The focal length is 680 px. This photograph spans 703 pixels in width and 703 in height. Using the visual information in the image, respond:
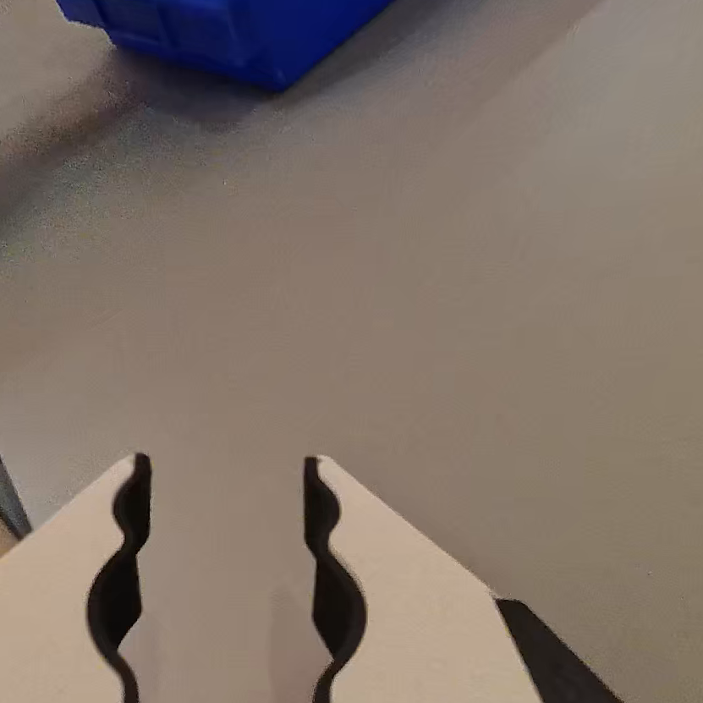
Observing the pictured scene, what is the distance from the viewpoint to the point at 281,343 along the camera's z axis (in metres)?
0.26

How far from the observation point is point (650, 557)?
0.577ft

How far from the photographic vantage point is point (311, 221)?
31.1 cm

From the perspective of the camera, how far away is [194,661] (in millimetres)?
178

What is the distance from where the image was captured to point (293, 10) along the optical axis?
0.38 meters

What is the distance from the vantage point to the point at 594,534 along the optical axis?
0.18 metres
